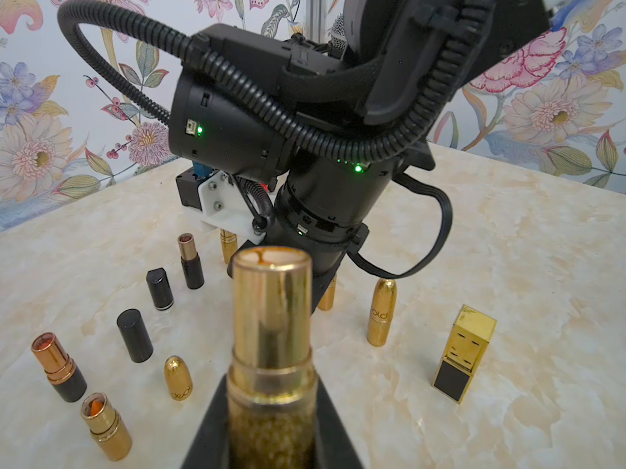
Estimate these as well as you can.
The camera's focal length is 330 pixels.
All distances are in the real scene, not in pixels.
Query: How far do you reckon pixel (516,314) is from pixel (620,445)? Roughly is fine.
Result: Estimated: 110 mm.
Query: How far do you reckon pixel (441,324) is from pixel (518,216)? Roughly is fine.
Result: Estimated: 238 mm.
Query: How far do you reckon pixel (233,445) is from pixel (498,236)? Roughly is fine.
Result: Estimated: 464 mm.
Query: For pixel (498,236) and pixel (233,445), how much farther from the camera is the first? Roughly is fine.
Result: I'd say 385 mm.
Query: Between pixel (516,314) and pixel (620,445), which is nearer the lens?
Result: Pixel (620,445) is nearer the lens.
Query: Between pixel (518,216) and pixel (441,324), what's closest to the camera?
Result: Looks like pixel (441,324).
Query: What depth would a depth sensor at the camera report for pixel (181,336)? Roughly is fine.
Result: Roughly 320 mm.
